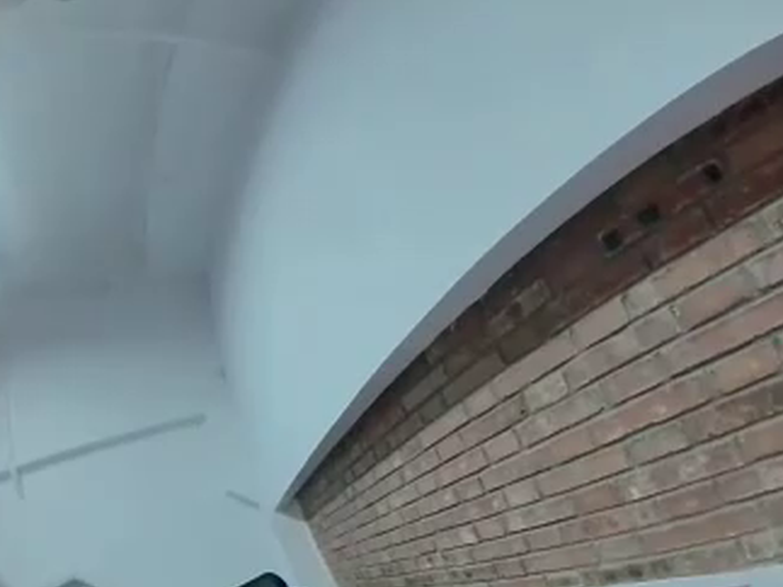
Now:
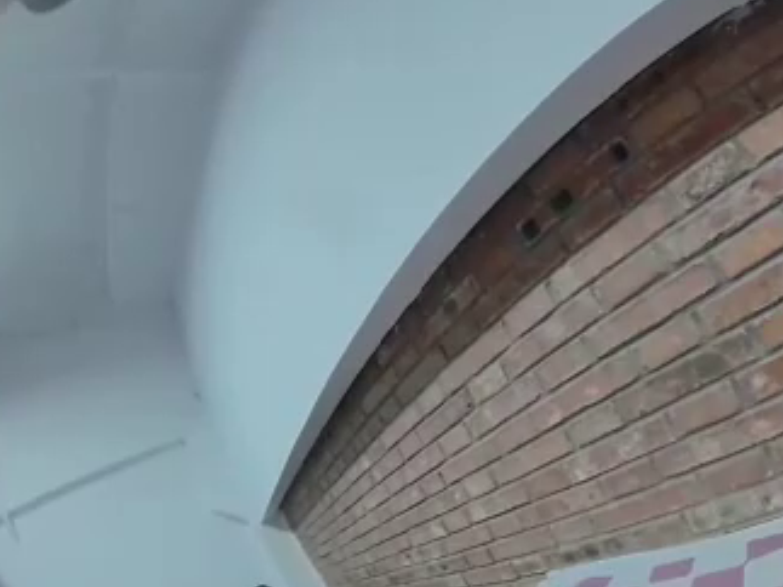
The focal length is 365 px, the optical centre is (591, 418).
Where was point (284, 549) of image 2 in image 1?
[295, 538]
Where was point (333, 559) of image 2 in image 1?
[346, 553]
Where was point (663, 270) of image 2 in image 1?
[747, 295]
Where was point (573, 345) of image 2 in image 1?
[645, 361]
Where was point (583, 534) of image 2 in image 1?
[629, 554]
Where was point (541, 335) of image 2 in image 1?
[612, 348]
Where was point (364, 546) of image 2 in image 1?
[383, 545]
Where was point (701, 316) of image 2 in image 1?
[782, 344]
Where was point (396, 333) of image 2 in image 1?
[452, 331]
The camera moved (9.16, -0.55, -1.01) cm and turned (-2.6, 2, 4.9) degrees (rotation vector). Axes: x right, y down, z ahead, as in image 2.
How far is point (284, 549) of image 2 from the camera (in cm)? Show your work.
Same point in image 1: (295, 538)
Lens distortion: too large to triangulate
Depth by eye ≈ 172.9 cm
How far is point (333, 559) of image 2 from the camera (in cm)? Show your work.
Same point in image 1: (346, 553)
Lens distortion: too large to triangulate
Depth by eye ≈ 154.3 cm
